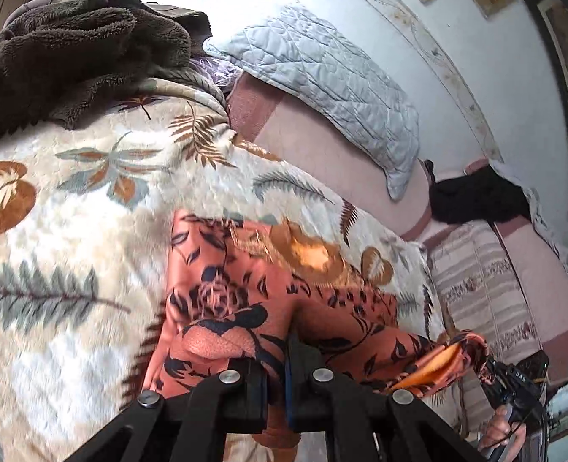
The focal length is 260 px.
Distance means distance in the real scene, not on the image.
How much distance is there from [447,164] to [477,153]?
0.193 m

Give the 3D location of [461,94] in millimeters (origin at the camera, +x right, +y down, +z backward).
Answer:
(710, -566, -747)

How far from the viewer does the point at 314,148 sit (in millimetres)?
633

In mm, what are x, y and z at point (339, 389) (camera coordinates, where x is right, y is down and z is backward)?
(18, 48, -67)

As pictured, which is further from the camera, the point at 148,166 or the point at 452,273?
the point at 452,273

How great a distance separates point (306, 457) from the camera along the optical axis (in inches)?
8.98

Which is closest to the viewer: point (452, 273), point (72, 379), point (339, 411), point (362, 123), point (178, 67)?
point (339, 411)

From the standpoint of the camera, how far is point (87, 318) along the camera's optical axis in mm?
179

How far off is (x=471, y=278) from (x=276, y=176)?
775 millimetres

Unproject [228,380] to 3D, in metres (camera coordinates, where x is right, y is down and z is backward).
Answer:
(-0.018, 0.049, -0.073)

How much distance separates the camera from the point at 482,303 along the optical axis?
673 mm

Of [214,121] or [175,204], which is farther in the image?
[214,121]

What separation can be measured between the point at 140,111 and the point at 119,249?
0.287 metres

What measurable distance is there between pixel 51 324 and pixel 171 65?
51.2 centimetres

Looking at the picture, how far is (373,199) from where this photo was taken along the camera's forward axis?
0.759m

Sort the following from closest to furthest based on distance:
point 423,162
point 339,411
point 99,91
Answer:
point 339,411 → point 99,91 → point 423,162

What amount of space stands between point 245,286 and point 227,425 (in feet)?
0.803

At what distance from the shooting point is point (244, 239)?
1.213ft

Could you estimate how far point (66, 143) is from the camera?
9.96 inches

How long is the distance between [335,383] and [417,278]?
0.827 m

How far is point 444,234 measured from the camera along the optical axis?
2.954 feet

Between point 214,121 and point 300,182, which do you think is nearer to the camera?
point 214,121

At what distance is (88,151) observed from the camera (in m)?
0.270
